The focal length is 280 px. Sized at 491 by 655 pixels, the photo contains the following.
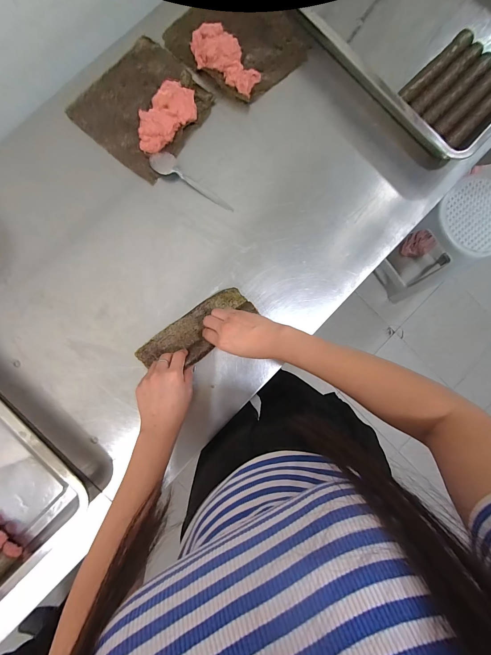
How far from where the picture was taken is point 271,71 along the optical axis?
50.0 cm

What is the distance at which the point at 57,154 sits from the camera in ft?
1.521

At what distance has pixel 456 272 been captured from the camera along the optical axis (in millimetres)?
1264

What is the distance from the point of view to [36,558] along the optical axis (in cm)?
40.4

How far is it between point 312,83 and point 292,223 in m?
0.269

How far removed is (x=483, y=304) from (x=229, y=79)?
173.5cm

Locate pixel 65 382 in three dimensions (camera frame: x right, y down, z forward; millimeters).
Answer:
(-292, 90, 452)

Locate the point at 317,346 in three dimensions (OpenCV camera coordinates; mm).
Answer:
(93, 24, 360)

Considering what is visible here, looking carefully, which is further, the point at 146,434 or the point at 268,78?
the point at 268,78

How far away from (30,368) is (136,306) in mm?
196

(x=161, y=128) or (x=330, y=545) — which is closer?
(x=330, y=545)

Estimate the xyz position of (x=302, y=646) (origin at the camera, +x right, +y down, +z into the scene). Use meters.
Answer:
(0.025, 0.141, 0.123)

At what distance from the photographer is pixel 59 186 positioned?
46.3 cm

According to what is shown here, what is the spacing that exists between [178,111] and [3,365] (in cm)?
51.3

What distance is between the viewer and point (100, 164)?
1.548ft

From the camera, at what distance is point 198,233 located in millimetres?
481

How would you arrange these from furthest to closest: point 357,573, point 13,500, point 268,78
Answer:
point 268,78 > point 13,500 > point 357,573

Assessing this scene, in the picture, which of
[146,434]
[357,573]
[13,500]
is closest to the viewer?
[357,573]

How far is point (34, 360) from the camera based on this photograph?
0.455 metres

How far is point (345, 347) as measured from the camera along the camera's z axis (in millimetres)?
344

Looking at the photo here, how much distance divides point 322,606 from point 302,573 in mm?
14

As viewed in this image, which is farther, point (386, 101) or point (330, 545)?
point (386, 101)

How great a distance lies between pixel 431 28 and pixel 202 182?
51.3 cm
